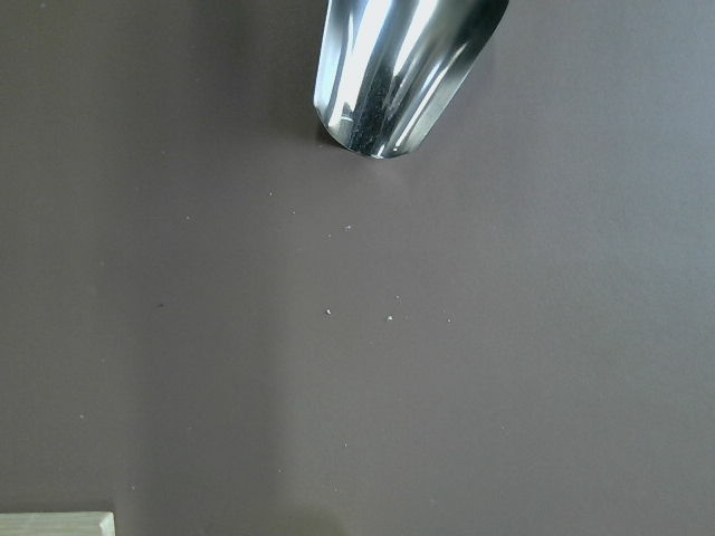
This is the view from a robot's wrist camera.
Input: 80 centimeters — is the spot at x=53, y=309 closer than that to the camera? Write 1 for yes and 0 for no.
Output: 1
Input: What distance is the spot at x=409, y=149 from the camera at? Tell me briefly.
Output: Estimated at 31 centimeters.
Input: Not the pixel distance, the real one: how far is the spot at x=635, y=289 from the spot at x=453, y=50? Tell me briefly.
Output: 19 centimeters
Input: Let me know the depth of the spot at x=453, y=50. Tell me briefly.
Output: The depth is 29 centimeters.
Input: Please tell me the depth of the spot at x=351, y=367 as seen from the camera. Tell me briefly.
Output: The camera is 33 centimeters from the spot at x=351, y=367.
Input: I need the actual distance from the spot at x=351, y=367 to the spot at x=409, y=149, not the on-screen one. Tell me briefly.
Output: Close to 14 centimeters.
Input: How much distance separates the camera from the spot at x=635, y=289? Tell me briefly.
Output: Its depth is about 33 centimeters.
